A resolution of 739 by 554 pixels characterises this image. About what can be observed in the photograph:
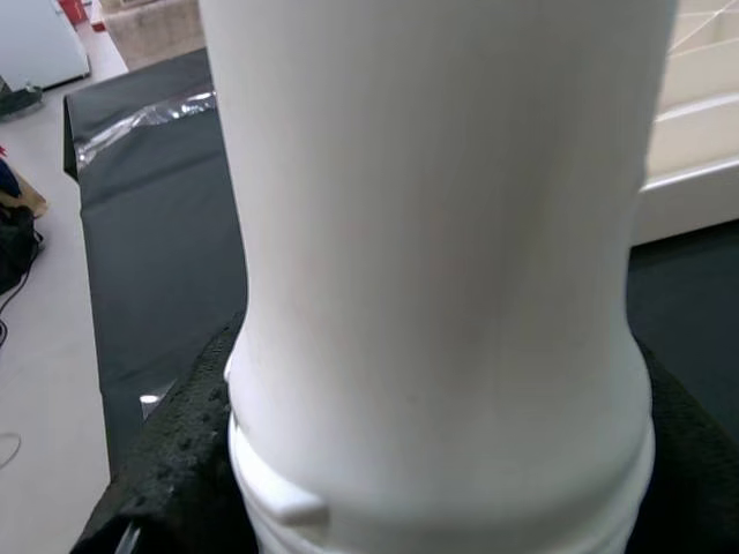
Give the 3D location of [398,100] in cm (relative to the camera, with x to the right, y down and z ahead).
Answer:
(0.3, -1.8, 4.8)

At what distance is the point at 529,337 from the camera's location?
0.191 feet

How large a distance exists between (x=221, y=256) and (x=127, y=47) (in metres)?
0.89

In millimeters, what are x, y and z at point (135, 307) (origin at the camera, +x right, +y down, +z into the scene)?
(-131, 18, 258)

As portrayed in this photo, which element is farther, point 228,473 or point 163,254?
point 163,254

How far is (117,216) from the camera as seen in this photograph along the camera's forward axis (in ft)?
1.10

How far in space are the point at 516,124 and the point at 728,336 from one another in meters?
0.18

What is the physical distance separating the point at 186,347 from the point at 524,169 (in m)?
0.21

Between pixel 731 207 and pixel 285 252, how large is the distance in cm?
22.0

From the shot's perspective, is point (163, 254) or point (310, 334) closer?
point (310, 334)

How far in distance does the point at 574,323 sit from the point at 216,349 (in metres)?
0.05

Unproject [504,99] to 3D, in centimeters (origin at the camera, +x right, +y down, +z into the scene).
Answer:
(1.3, -1.8, 4.6)

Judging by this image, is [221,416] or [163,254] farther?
[163,254]

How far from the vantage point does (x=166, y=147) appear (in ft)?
1.33

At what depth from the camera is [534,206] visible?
52mm

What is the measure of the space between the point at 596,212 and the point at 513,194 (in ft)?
0.04

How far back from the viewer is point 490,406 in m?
0.06

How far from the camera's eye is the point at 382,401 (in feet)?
0.20

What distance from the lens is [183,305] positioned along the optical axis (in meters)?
0.25

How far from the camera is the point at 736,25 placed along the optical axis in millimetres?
323

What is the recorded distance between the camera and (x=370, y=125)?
49 millimetres
